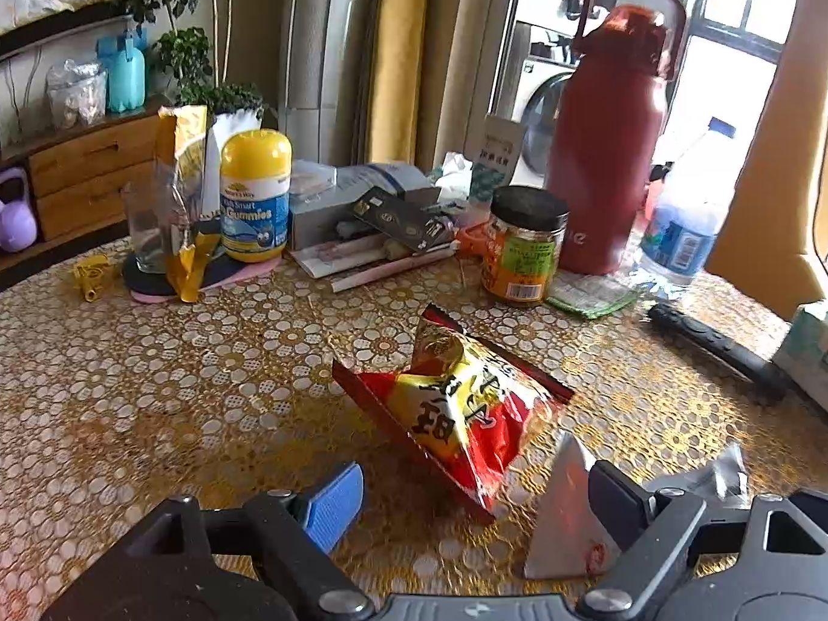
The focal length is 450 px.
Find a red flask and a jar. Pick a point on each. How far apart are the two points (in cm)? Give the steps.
Red flask: at (608, 138), depth ≈ 34.2 cm
Jar: at (524, 247), depth ≈ 32.0 cm
Gap in the image plane ≈ 13.2 cm
Depth gap = 34.2 - 32.0 = 2.2 cm
Straight-line distance = √(gap in the image plane² + depth gap²) = √(13.2² + 2.2²) = 13.4 cm
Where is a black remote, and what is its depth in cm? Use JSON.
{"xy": [717, 344], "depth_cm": 34.3}
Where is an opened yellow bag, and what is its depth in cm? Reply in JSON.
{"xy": [185, 198], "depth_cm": 26.7}
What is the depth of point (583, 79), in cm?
32.7
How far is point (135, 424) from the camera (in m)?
0.21
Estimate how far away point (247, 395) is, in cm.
24.1
